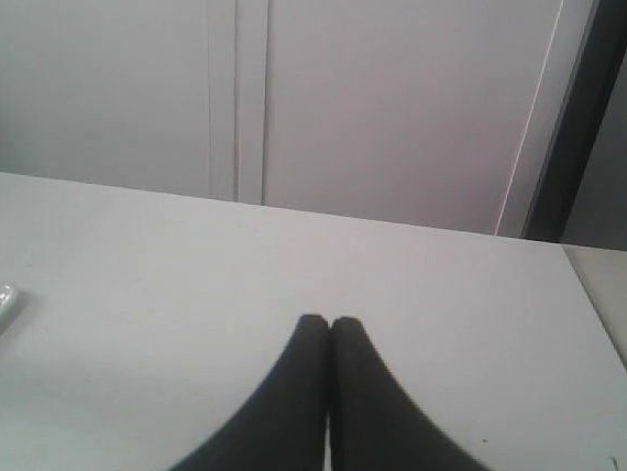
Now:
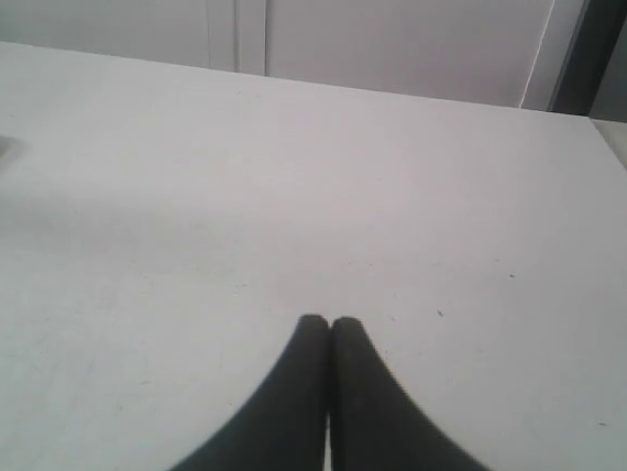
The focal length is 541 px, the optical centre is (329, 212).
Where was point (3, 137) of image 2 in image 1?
[22, 292]
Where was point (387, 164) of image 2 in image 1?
[373, 307]
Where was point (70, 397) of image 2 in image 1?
out of view
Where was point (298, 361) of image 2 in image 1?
on the gripper
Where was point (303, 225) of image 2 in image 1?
hidden
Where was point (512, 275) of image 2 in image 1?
[486, 438]
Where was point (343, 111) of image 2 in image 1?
[333, 244]
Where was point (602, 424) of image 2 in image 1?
out of view
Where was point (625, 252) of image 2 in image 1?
[590, 406]
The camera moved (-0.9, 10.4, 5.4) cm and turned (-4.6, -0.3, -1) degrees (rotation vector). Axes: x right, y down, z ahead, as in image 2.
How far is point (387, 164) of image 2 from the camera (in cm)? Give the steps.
Match in image 1: (373, 307)
Lens distortion: small
Corrected for the turn = (373, 307) rotated by (4.6, 0.3, 1) degrees = (374, 264)
Parallax in y = 264 − 164 = 100 px
Pixels from centre = 264 − 212 = 52 px
Depth = (focal length × move down − pixels from centre × move ahead) / parallax = (541 × 10.4 − 52 × 5.4) / 100 = (5626.4 − 280.8) / 100 = 5345.6 / 100 = 53.5 cm
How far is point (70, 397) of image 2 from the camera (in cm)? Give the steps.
Match in image 1: out of view, so can't triangulate
Depth by eye ≈ 29.7 cm
